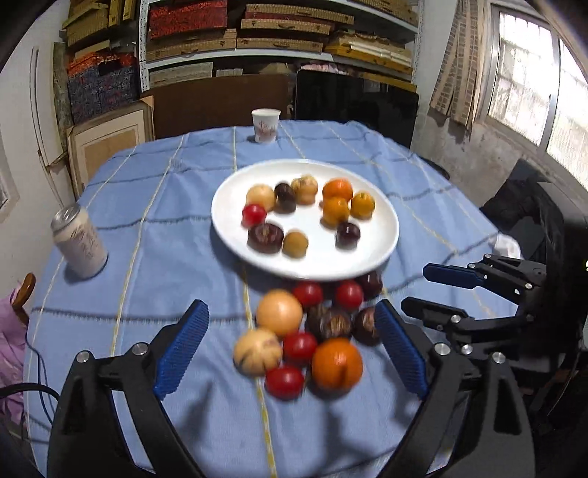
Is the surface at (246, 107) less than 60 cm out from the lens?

No.

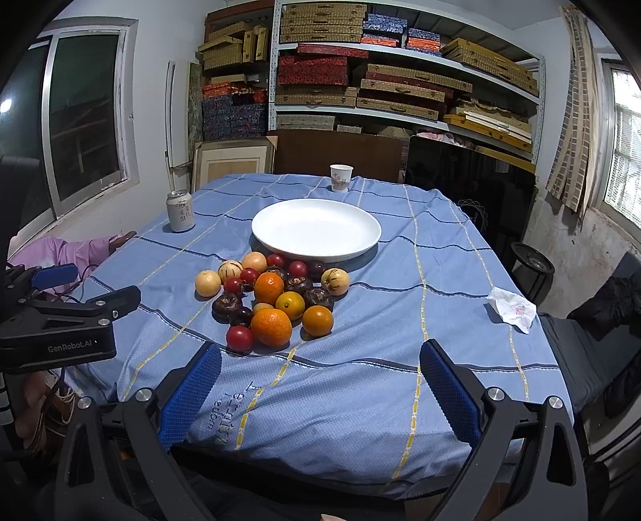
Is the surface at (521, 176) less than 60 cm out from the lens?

No.

